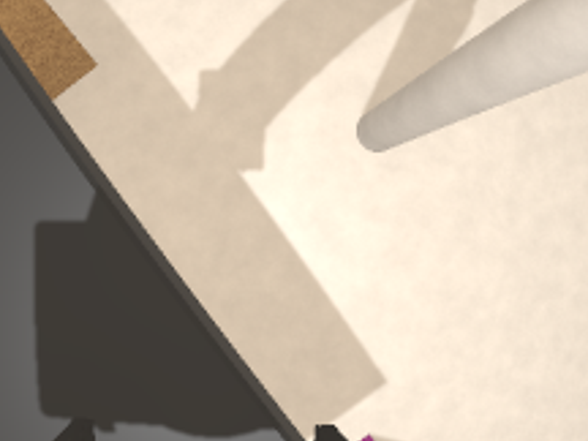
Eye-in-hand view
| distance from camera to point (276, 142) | 42.0 in |
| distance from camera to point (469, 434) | 44.7 in |
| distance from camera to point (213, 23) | 41.2 in |
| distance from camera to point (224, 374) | 6.1 in |
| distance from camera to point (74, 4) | 39.5 in |
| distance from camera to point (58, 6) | 39.3 in |
